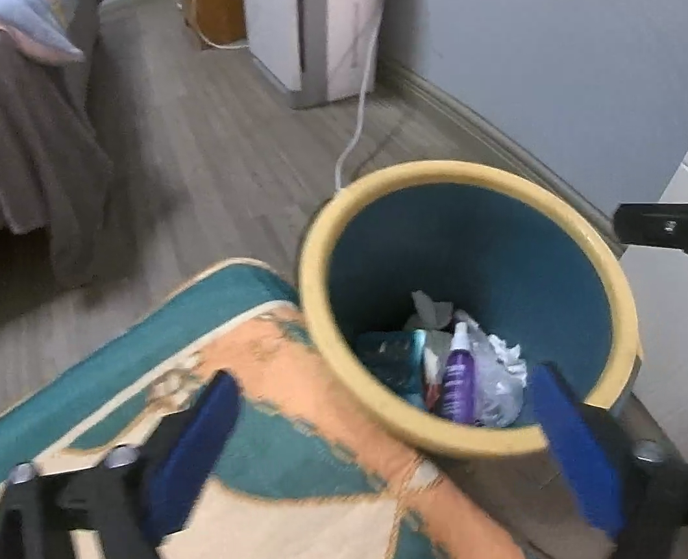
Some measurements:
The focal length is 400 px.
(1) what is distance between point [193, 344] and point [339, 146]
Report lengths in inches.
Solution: Just about 25.4 inches.
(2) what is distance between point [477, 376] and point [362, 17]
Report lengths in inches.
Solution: Just about 32.1 inches.
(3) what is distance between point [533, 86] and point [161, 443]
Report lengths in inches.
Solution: Just about 29.2 inches.
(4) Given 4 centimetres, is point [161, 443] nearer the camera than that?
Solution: No.
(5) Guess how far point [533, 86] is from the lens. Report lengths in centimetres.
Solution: Approximately 59.3 centimetres.
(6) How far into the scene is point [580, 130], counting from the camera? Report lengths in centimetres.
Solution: 54.9 centimetres, roughly.
